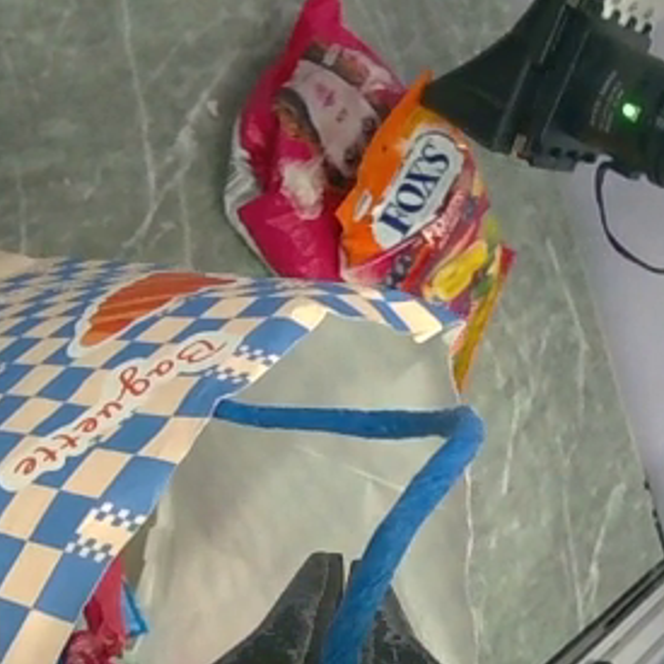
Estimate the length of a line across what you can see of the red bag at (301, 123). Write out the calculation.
Real span ≈ 7.3 cm
Opposite edges: (248, 105), (365, 145)
Apparent span = √((365 − 248)² + (145 − 105)²) = 124 px
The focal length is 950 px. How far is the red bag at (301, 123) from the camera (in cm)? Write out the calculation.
Distance from the camera = focal length × real span ÷ apparent span = 950 × 7.3 ÷ 124 = 55.9 cm
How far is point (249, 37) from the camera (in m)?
0.594
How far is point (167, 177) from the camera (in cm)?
54.4
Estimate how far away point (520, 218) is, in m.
0.772
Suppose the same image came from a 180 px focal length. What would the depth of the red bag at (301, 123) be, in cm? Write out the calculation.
Distance from the camera = focal length × real span ÷ apparent span = 180 × 7.3 ÷ 124 = 10.6 cm
